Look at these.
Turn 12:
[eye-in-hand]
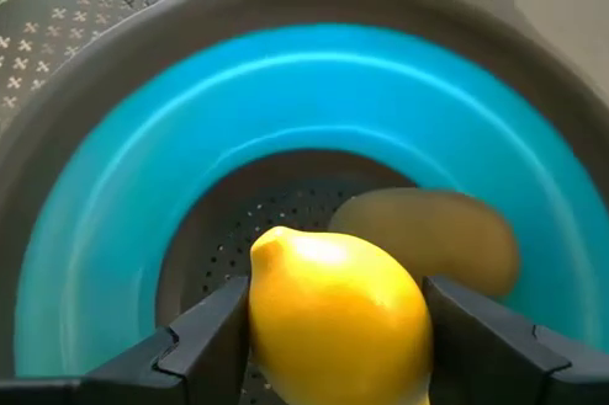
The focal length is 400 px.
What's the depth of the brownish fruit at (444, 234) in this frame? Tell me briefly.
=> 13.4 cm or so.
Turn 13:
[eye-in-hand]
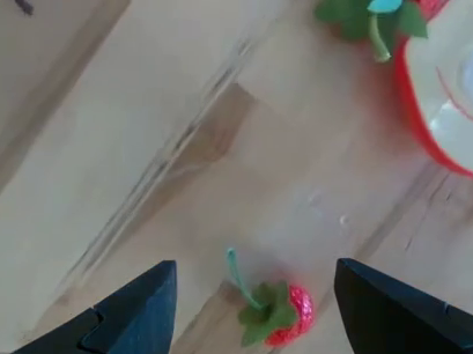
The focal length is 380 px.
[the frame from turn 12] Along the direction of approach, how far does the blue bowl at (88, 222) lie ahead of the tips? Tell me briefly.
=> 1.9 cm forward.
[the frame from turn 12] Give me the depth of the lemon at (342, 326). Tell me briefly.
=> Estimated at 8.5 cm.
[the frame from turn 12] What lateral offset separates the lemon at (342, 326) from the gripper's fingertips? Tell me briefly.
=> Maybe 0.3 cm to the left.
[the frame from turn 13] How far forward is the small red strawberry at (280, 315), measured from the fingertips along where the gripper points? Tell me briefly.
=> Around 1.8 cm forward.
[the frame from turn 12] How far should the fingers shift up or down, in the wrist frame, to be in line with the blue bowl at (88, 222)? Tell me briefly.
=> 1.3 cm up in the tool frame.
